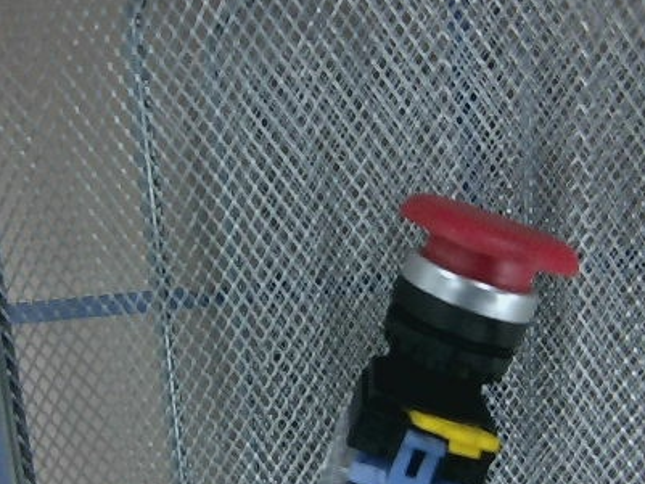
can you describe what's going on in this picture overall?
a push button with a red mushroom-shaped cap, a silver ring and a black body is tilted at an angle, with yellow and blue parts near its lower end. behind it is silver wire mesh that fills most of the view, and a blue line shows through the mesh on the left.
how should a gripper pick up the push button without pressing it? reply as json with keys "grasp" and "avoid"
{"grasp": "close on the sides of the black body below the silver ring", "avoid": "pushing down on the top of the red cap"}
Quick one: point <203, 293> or the button near <444, 369>, which is farther out from the camera? Return JSON.
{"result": "point <203, 293>"}
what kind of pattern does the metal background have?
a crisscross diamond mesh
